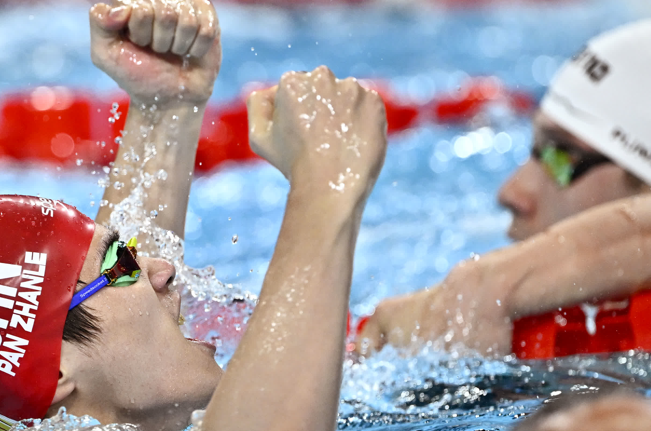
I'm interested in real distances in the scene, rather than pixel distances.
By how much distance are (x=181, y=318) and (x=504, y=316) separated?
1033 mm

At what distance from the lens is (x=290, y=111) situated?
10.8ft

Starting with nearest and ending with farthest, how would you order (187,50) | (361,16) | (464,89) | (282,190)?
(187,50) → (282,190) → (464,89) → (361,16)

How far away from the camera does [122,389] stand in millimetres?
3581

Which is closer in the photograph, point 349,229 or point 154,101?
point 349,229

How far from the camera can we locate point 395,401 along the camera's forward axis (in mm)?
4634

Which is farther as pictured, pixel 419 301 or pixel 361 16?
pixel 361 16

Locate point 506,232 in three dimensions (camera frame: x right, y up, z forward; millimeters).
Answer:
(473, -45, 6807)

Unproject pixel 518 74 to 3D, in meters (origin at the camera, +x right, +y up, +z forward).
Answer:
(0.91, 0.66, 12.22)

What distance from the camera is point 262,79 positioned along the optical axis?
11873 mm

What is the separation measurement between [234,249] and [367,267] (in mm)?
687

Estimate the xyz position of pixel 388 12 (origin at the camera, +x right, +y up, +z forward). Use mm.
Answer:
(359, 1156, 14821)

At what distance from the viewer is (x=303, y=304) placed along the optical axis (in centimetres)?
316

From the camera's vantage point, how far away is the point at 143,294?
142 inches

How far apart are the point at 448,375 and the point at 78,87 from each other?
7.19 m

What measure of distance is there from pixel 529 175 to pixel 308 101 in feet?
8.06

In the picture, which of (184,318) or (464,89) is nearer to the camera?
(184,318)

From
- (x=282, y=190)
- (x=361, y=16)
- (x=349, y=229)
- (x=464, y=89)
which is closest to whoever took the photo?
(x=349, y=229)

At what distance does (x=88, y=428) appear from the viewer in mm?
3575

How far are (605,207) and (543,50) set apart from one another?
8.13 metres

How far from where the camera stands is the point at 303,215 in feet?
10.5

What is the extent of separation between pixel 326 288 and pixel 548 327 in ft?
5.93

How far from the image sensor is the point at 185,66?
4378 mm
